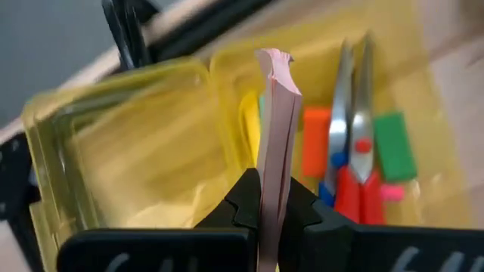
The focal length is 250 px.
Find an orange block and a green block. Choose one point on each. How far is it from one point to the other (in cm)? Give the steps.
Orange block: pixel (317, 141), depth ~ 17.5 cm
Green block: pixel (393, 146), depth ~ 16.7 cm
Gap in the image plane ~ 5.1 cm
Depth gap = 17.5 - 16.7 = 0.8 cm
Distance = sqrt(gap in the image plane**2 + depth gap**2) = sqrt(5.1**2 + 0.8**2) = 5.2 cm
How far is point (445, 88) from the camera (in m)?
0.170
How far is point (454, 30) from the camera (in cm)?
16.9
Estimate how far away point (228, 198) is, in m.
0.075
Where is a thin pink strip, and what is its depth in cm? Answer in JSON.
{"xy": [277, 143], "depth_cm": 7.0}
